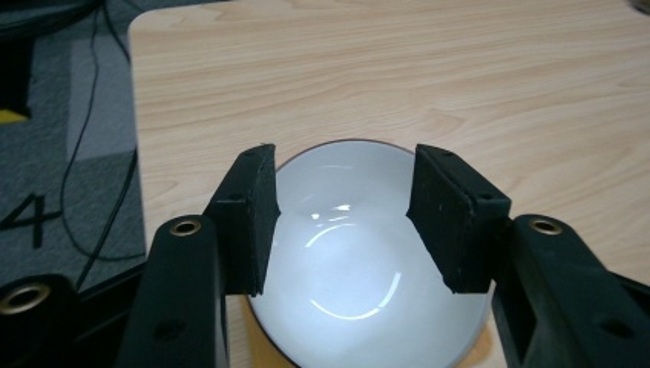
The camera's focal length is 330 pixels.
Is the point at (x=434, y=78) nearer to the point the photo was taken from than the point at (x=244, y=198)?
No.

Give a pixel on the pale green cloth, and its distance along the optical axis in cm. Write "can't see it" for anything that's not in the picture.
can't see it

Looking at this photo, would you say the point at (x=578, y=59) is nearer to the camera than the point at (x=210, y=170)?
No.

